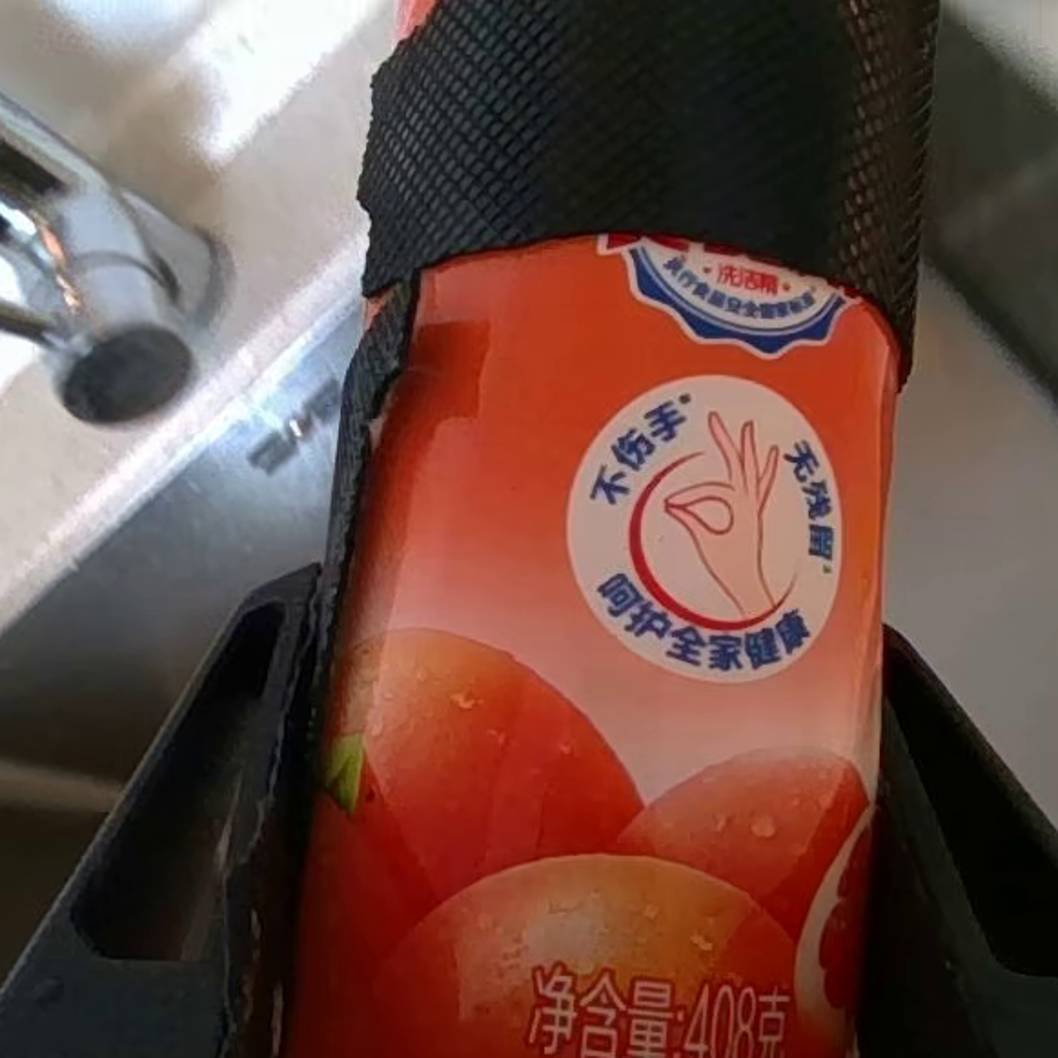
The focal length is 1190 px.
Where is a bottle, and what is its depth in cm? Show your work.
Pixel: (600, 731)
Endpoints: (320, 735), (874, 773)
Size in the image = sqrt((874 - 320)^2 + (773 - 735)^2) = 555 px
Actual size ≈ 4.6 cm
Depth = focal length * actual size / size in the image = 1190 * 4.6 / 555 = 9.9 cm
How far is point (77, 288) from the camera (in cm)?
37.8
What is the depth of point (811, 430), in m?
0.099
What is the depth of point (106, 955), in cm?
9.2
